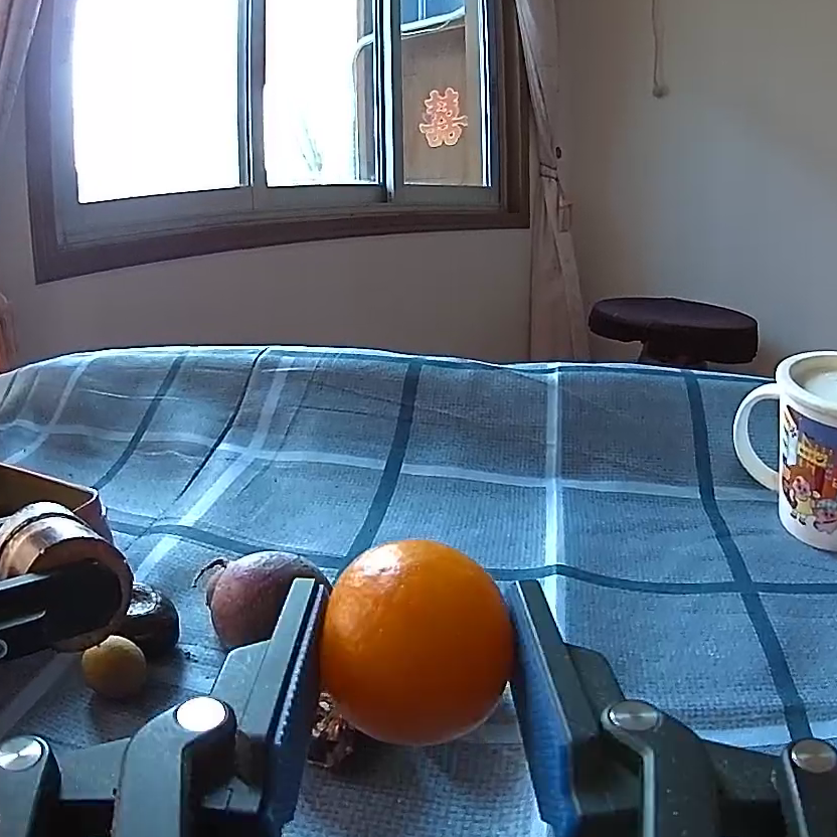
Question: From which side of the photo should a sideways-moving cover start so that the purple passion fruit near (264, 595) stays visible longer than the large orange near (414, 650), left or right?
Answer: right

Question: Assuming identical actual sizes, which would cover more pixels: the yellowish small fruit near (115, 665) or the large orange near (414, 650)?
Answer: the large orange

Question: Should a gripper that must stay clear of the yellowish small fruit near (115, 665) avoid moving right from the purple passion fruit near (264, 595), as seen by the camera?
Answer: no

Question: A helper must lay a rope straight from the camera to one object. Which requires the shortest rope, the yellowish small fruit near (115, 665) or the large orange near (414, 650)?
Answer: the large orange

